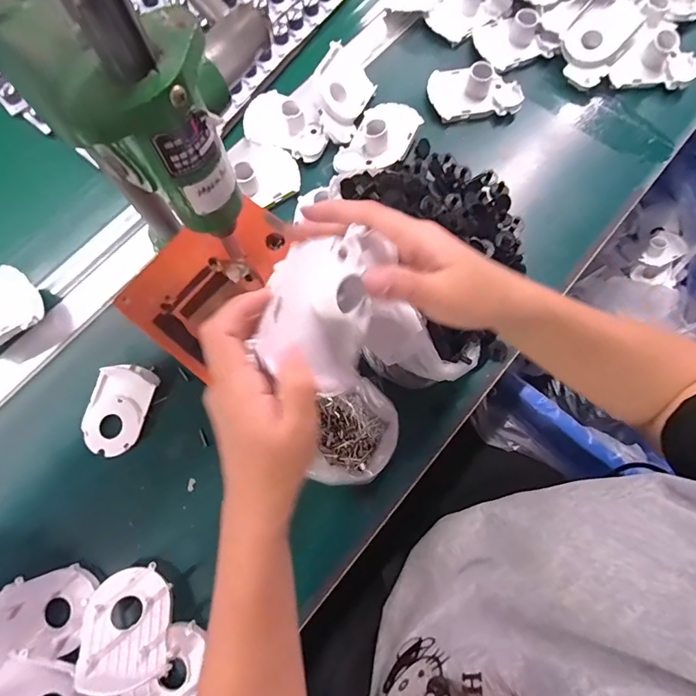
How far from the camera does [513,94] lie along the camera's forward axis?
481 millimetres

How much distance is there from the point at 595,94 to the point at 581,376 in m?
0.374

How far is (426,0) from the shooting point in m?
0.516

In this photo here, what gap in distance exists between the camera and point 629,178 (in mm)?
472

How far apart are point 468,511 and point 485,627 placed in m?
0.108

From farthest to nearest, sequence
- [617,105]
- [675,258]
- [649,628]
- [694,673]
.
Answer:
[675,258], [617,105], [649,628], [694,673]

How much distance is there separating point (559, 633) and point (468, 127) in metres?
0.496

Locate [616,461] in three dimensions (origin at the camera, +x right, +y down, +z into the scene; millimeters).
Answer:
(329, 139, 519)

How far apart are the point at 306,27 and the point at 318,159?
0.634 feet

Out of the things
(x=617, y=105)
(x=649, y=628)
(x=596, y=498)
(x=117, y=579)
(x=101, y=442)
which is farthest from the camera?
(x=617, y=105)

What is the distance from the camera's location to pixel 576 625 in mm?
236

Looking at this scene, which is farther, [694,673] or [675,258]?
[675,258]

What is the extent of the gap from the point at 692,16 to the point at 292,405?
0.674 m

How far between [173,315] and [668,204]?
2.601 feet

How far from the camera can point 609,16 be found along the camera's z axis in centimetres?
47.9

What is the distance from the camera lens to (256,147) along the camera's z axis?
0.481 meters

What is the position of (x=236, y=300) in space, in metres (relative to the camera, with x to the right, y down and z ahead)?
(-0.059, -0.025, 0.224)

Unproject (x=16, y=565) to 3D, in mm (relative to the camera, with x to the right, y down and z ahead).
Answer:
(-291, 191, 373)

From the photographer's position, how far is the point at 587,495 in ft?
0.911

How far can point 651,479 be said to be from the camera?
270 millimetres

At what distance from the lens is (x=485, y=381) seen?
40.9 centimetres

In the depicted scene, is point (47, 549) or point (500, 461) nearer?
point (47, 549)

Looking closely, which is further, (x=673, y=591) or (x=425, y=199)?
(x=425, y=199)
